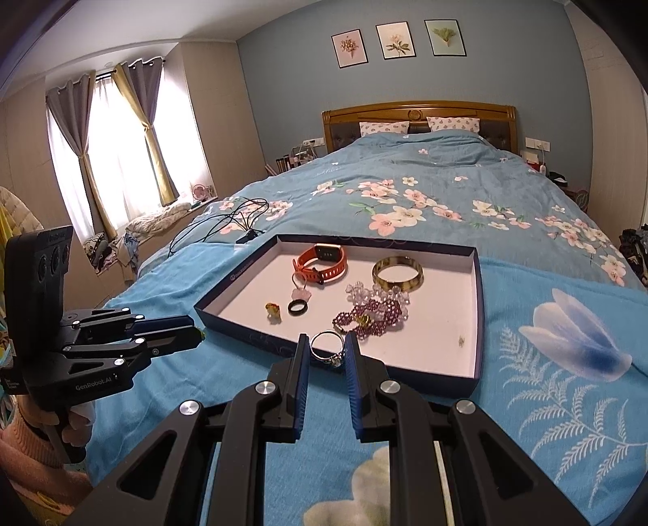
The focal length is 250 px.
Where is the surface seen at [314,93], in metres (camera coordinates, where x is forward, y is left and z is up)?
(1.987, 0.113, 1.878)

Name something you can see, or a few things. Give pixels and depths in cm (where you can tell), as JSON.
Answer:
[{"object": "box", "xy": [480, 324], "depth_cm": 17.8}, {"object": "silver ring", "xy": [327, 347]}]

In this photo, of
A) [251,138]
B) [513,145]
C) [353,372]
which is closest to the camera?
[353,372]

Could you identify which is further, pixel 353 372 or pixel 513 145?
pixel 513 145

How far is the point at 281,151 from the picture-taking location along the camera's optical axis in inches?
101.89

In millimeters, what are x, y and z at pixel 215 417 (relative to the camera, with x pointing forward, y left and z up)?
(69, 37, -47)

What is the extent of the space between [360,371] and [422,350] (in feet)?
0.447

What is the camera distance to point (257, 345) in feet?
0.771

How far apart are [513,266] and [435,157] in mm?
1345

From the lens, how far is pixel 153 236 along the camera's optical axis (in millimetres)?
1774

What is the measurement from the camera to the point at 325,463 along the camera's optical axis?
0.450 feet

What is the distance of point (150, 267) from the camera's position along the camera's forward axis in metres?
0.855

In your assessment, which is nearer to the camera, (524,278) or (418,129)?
(524,278)

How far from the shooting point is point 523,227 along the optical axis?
49.9cm

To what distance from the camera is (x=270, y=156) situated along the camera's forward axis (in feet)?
8.821

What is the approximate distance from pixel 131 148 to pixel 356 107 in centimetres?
222.4

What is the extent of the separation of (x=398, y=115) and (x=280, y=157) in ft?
4.820

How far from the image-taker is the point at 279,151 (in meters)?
2.593
